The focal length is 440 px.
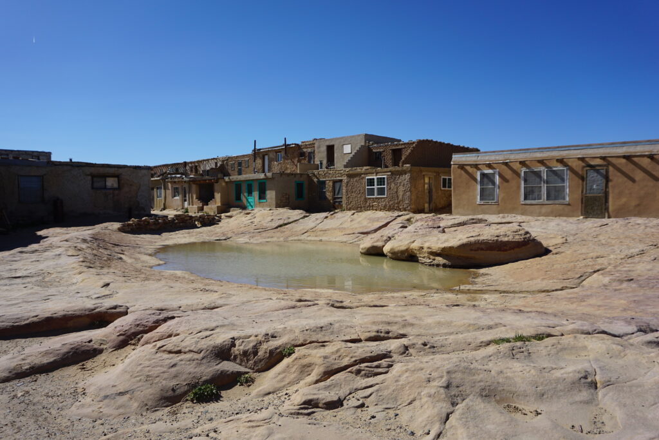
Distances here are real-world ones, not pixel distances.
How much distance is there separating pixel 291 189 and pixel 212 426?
1046 inches

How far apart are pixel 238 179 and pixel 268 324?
89.3 ft

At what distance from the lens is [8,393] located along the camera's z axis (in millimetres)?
4039

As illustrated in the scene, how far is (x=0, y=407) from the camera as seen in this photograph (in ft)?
12.5

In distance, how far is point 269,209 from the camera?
28203mm

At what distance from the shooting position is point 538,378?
3881 mm

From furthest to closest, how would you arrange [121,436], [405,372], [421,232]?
[421,232], [405,372], [121,436]

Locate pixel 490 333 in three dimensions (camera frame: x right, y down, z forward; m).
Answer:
(1.78, 1.25, 4.84)

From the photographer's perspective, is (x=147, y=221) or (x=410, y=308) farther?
(x=147, y=221)

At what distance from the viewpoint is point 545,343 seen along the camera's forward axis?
181 inches

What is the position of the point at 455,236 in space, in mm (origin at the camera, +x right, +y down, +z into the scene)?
(4000, 529, 13852)

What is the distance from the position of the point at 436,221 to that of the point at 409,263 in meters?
2.78

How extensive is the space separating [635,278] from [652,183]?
816cm

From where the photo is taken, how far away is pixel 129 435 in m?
3.29

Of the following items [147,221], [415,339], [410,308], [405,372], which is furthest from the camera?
[147,221]

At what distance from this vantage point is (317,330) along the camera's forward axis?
190 inches

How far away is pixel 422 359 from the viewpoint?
427cm

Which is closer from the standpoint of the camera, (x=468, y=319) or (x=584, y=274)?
(x=468, y=319)

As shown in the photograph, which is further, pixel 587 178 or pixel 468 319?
pixel 587 178

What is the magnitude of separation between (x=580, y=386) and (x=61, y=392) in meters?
4.74

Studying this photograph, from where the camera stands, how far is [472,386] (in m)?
3.76

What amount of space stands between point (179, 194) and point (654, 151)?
101 feet

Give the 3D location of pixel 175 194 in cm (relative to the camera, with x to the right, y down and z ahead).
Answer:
(-1267, -212, 3600)
